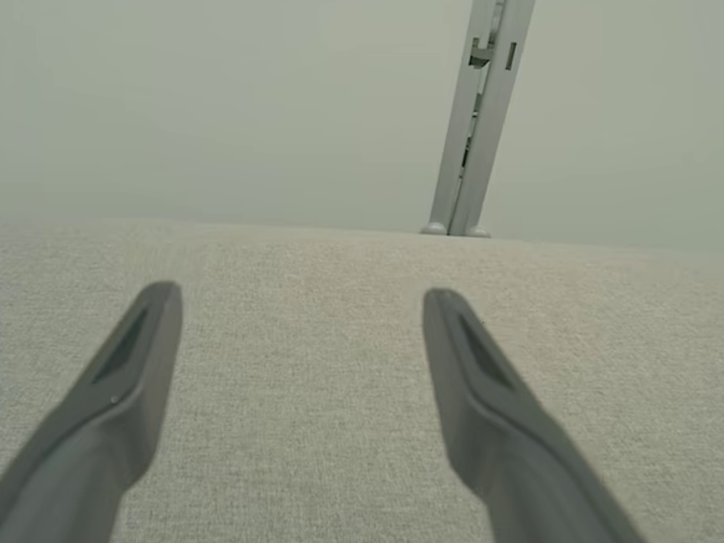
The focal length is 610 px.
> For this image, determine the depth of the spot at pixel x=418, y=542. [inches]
10.0 in.
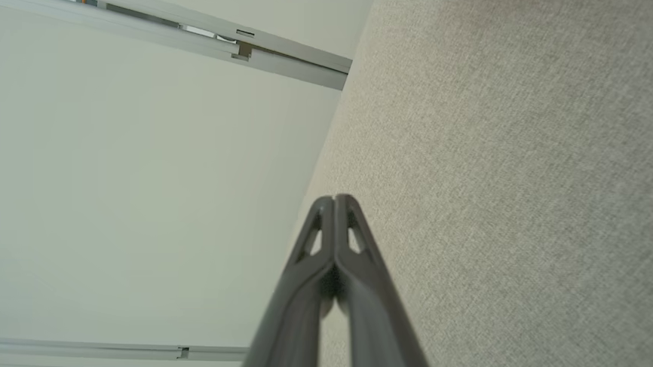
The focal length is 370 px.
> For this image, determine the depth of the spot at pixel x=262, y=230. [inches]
40.5 in.
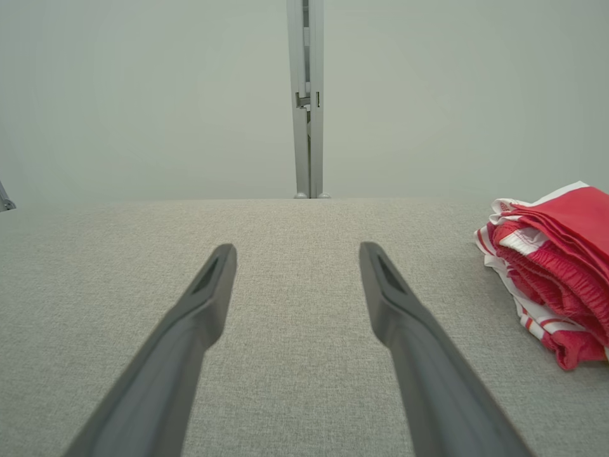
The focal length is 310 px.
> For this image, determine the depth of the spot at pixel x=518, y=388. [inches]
8.9 in.
